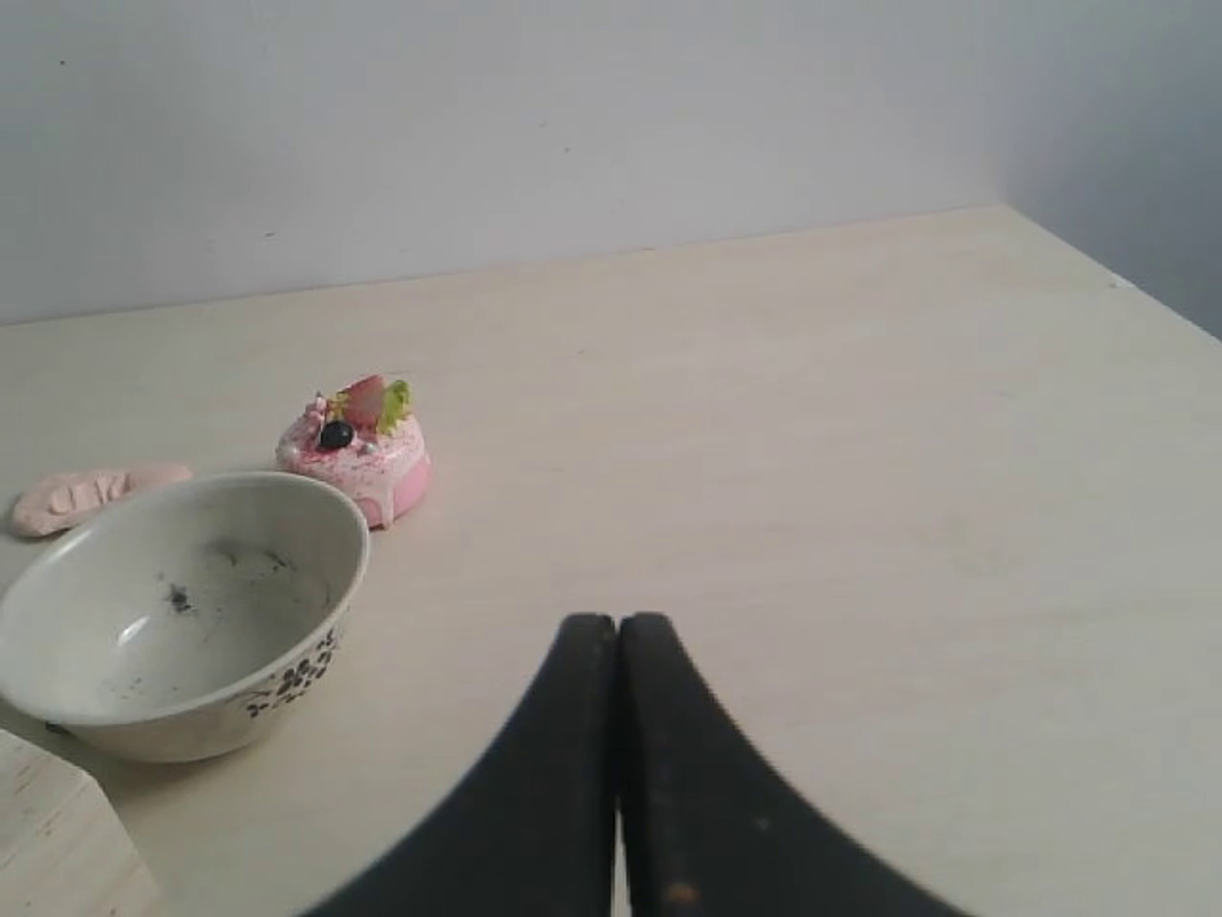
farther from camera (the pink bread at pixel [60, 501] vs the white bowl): pink bread
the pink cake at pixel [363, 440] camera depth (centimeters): 42
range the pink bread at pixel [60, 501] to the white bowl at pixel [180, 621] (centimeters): 13
